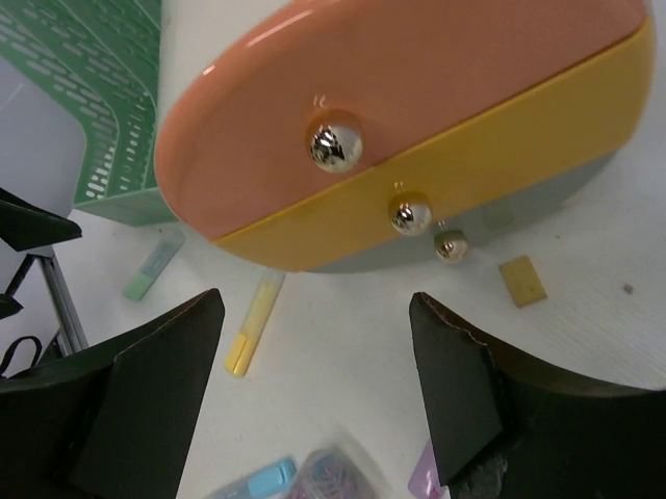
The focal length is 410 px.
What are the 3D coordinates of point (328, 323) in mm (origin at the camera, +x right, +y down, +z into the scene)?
(-5, 64, 383)

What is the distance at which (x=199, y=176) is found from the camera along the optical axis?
0.18 meters

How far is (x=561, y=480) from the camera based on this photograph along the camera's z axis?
59mm

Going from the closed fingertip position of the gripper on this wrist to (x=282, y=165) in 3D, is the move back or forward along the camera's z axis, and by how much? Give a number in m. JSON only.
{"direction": "forward", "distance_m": 0.029}

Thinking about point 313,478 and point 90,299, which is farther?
point 90,299

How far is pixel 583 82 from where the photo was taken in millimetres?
154

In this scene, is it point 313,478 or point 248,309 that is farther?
point 248,309

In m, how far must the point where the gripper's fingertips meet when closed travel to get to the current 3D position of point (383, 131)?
0.07

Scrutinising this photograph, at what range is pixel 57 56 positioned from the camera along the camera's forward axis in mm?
440

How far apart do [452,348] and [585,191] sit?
0.25 m

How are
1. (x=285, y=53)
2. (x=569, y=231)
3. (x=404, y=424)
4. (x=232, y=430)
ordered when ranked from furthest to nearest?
(x=232, y=430) → (x=404, y=424) → (x=569, y=231) → (x=285, y=53)

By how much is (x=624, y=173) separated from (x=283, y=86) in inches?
10.27

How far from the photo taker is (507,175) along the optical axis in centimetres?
20.5

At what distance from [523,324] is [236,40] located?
0.26 metres

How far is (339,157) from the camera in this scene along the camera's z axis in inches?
6.05

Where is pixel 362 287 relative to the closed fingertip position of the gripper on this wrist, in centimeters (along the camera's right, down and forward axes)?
(3.3, 1.2, 22.2)

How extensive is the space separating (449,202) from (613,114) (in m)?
0.08

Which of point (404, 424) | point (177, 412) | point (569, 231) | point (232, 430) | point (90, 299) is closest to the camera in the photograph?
point (177, 412)

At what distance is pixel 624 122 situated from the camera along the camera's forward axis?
180mm

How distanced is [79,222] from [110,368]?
2.418 ft

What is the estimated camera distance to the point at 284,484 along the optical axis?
0.35m

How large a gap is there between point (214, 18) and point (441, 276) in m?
0.26

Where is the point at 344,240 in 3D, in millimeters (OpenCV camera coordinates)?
(7, -9, 251)

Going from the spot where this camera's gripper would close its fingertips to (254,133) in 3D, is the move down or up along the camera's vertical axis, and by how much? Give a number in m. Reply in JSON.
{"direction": "up", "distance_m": 0.064}

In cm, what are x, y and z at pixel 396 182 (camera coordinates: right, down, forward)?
(3.1, -3.6, 20.0)

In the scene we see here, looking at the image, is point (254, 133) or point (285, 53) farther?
point (254, 133)

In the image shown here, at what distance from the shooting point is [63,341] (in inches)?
24.94
